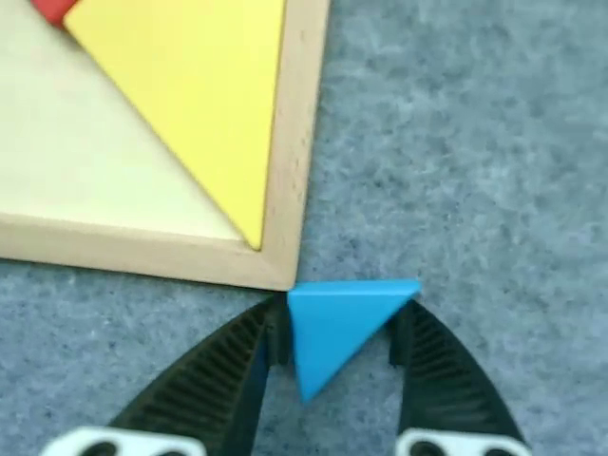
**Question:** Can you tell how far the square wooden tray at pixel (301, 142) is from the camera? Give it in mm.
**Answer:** ~97 mm

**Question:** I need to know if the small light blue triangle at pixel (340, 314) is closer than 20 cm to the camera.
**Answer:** yes

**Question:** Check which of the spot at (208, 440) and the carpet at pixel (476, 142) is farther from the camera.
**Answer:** the carpet at pixel (476, 142)

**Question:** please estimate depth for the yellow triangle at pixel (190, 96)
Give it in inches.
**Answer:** ~3.8 in

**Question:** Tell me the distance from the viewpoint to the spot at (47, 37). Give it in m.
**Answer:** ~0.101 m

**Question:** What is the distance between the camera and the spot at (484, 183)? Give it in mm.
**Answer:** ~105 mm

